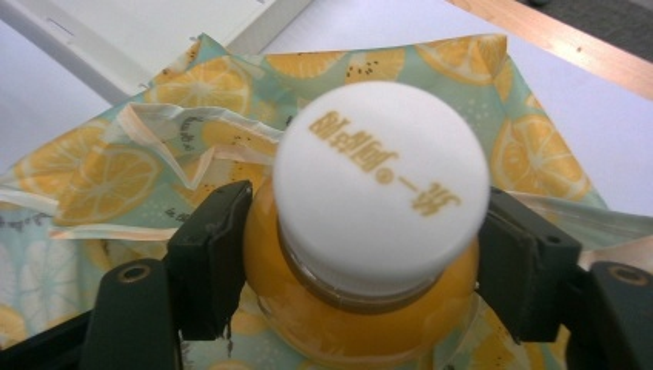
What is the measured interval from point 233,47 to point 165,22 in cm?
6.7

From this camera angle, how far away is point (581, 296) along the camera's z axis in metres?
0.064

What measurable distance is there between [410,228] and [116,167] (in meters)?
0.143

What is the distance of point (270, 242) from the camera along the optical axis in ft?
0.257

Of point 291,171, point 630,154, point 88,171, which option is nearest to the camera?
point 291,171

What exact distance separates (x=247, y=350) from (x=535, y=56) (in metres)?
0.288

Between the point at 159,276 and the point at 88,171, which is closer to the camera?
the point at 159,276

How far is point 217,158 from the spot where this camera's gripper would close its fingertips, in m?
0.080

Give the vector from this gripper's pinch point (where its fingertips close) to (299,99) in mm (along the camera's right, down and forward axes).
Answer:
(-22, -51, 53)

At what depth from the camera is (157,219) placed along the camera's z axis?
160mm

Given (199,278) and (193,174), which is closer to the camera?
(199,278)

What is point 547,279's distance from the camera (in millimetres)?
69

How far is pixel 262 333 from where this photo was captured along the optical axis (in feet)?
0.490

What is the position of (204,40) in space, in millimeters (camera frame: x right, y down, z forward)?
(-64, -77, 177)

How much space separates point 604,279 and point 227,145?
5.56 inches

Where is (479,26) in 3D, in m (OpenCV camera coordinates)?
(0.126, -0.130, 0.271)

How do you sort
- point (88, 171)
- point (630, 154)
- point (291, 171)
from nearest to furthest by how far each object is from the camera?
point (291, 171), point (88, 171), point (630, 154)

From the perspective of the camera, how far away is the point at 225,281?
0.251 feet

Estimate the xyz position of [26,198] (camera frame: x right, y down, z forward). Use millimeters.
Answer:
(-140, 6, 156)

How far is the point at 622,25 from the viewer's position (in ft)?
3.550

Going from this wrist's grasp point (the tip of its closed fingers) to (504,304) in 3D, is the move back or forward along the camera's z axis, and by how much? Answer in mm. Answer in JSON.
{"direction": "back", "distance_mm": 34}

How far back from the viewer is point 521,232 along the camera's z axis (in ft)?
0.241

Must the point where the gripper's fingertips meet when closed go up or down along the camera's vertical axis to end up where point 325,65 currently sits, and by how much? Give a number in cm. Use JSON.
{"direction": "up", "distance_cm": 6.6}

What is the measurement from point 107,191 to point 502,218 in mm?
158

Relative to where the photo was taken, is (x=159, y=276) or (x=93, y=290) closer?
(x=159, y=276)

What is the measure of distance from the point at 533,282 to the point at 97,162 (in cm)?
16.3

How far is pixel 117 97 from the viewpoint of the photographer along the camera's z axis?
25.3 centimetres
